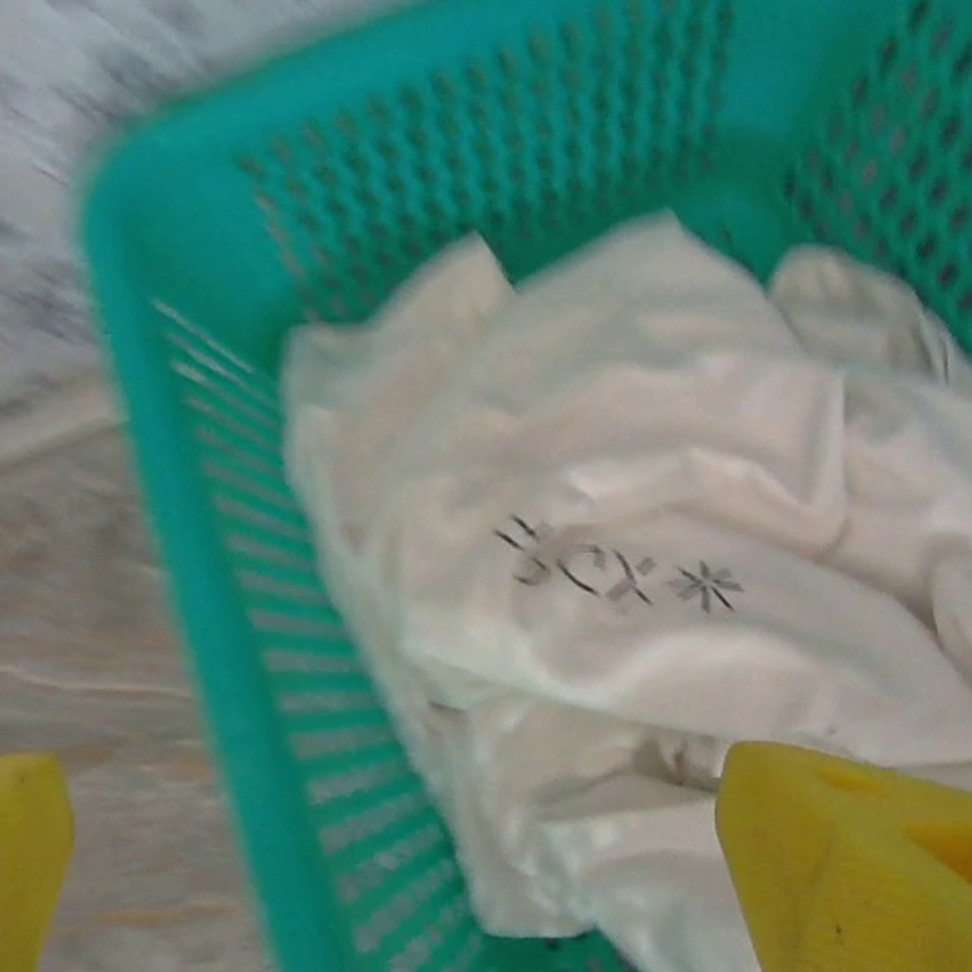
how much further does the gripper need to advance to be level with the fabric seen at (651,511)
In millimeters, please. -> Approximately 124mm.
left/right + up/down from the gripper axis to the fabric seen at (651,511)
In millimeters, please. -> 73mm right, then 27mm down.
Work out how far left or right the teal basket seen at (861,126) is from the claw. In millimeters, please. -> 156mm right.
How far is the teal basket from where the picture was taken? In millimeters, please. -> Approximately 256mm.
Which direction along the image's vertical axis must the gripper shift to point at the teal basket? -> Up.
